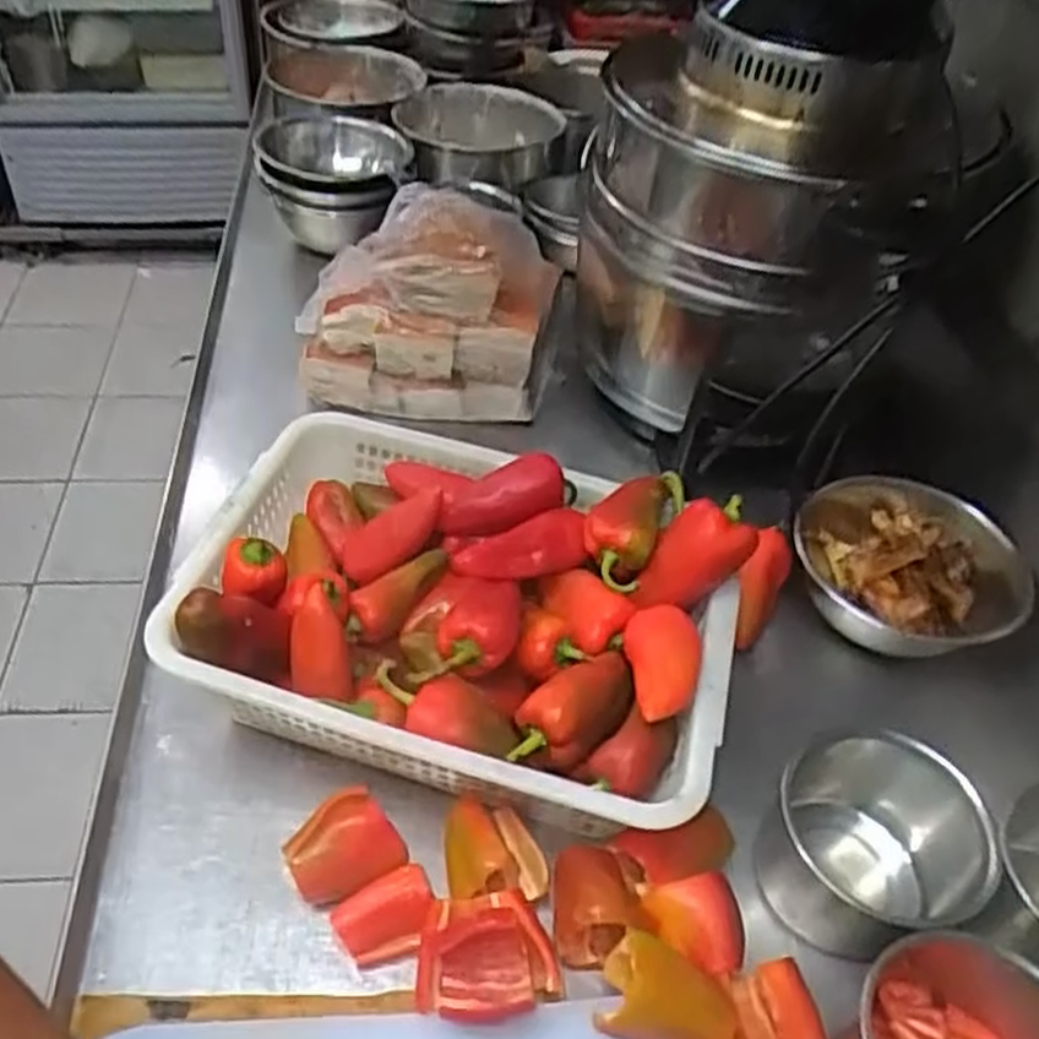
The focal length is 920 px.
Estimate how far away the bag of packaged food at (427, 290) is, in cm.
87.0
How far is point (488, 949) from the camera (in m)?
0.485
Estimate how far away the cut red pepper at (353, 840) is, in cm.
55.9
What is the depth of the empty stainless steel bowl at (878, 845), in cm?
55.8
